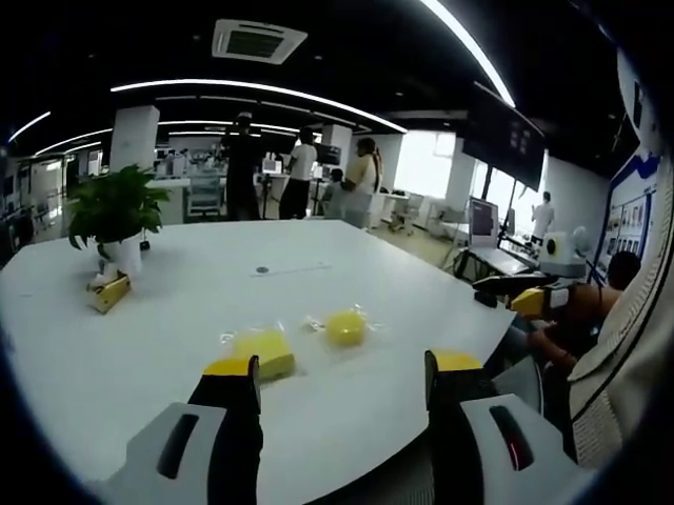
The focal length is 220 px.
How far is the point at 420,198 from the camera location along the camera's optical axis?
4.728m

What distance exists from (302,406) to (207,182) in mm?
3308

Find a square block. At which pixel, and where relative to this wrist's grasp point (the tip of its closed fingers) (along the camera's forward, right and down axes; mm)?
(264, 348), offset (207, -124, 109)

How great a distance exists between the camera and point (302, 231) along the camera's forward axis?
1.118 meters

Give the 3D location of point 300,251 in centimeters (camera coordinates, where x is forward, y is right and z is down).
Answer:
(85.9, -15.8, -0.3)

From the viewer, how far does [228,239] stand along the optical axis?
85.9 cm

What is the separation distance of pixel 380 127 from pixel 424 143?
5.009 ft

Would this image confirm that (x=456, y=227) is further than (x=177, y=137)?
No

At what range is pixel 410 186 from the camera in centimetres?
539.7

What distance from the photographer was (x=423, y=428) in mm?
254

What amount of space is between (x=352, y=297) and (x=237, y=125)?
287.1cm

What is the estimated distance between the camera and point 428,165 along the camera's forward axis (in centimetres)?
496.7

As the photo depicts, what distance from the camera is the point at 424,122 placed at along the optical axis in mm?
4615

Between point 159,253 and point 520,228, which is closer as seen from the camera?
point 159,253

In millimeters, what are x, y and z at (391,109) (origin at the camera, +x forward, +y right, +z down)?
(4426, 1186, -3397)

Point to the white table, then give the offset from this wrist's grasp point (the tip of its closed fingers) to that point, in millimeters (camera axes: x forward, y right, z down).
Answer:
[158,316], offset (240, -412, 93)

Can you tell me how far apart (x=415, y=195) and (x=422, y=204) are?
0.346m

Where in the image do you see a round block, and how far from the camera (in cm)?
(345, 327), 43.2 cm

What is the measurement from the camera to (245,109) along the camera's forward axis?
15.764 feet

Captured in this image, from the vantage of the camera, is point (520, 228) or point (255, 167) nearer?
point (255, 167)

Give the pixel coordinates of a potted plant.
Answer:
(114, 216)
